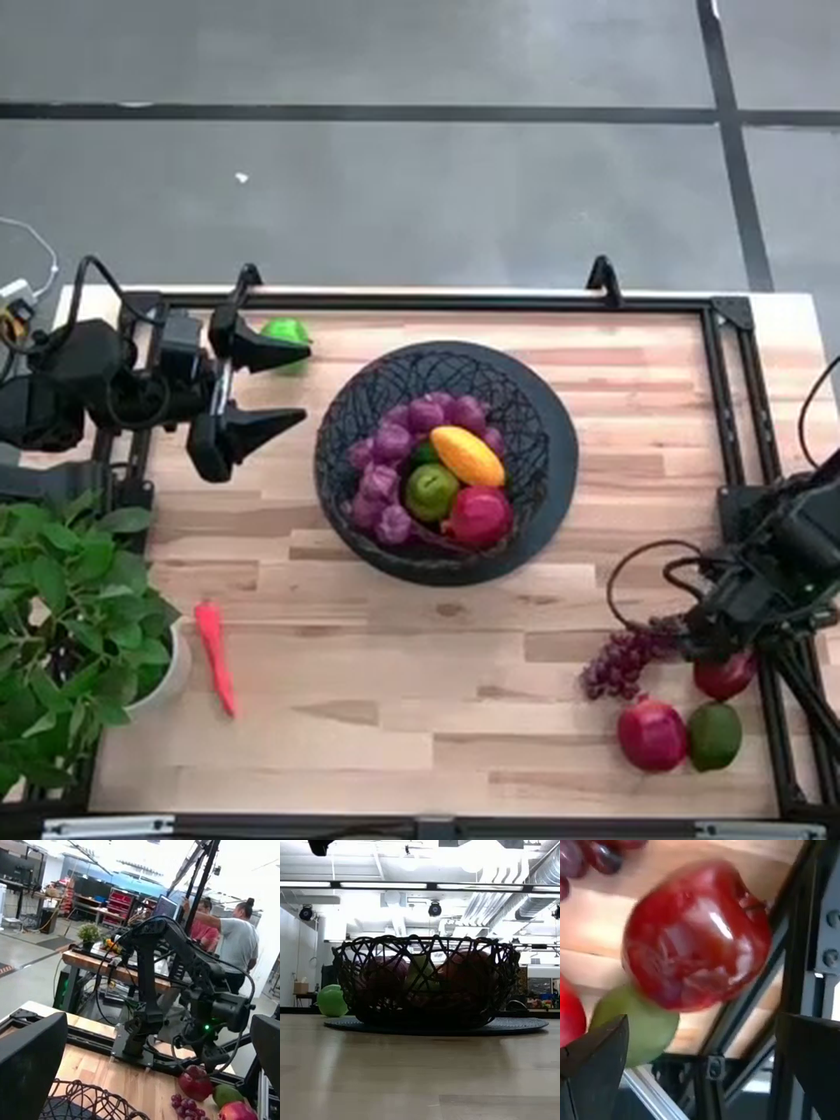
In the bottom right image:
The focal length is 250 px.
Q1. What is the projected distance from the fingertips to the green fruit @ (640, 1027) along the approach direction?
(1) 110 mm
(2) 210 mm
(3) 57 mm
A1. 3

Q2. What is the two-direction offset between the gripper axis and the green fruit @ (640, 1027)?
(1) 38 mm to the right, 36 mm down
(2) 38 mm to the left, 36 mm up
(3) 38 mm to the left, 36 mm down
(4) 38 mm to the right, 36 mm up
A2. 3

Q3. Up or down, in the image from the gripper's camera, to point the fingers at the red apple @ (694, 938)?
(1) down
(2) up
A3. 2

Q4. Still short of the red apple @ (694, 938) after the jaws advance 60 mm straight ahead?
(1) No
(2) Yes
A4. 1

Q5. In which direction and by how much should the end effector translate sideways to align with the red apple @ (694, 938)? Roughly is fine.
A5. 3 mm to the left

